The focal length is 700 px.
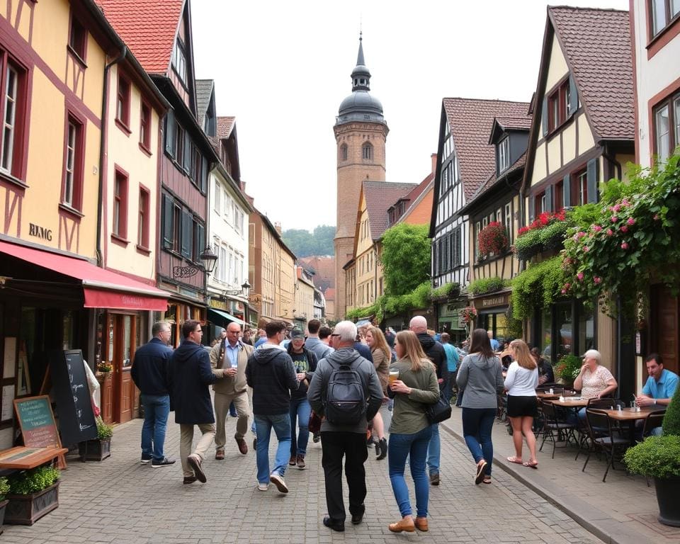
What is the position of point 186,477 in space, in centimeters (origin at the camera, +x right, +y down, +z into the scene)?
(-181, 242, 827)

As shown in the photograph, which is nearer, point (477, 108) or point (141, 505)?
point (141, 505)

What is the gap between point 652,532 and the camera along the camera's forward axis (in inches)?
243

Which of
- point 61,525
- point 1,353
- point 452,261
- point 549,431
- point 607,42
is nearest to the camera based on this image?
point 61,525

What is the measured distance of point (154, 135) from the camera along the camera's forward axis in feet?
58.6

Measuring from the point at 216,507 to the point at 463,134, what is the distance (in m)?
24.5

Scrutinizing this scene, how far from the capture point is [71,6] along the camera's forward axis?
11805 mm

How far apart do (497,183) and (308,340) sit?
44.1ft

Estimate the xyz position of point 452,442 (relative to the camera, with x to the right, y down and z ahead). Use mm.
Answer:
(1921, 2914, 12016)

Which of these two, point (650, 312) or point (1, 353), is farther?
point (650, 312)

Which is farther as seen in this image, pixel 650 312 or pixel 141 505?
pixel 650 312

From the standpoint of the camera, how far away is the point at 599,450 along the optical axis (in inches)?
398

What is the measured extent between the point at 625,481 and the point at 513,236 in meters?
13.9

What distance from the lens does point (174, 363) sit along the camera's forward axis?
8.54 metres

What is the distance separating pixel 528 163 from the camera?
20.0 metres

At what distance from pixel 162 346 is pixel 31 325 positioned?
2380 mm

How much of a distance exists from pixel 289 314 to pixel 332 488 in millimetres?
66569

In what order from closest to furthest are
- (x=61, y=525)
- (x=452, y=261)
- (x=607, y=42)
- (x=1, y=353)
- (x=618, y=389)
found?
(x=61, y=525) → (x=1, y=353) → (x=618, y=389) → (x=607, y=42) → (x=452, y=261)

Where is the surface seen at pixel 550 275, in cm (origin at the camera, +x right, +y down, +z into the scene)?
(484, 9, 1617)

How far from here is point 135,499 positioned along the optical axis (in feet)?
24.8

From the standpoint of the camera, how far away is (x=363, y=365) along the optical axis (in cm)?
652

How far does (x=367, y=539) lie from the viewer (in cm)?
613

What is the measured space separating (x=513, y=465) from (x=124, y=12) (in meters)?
17.9
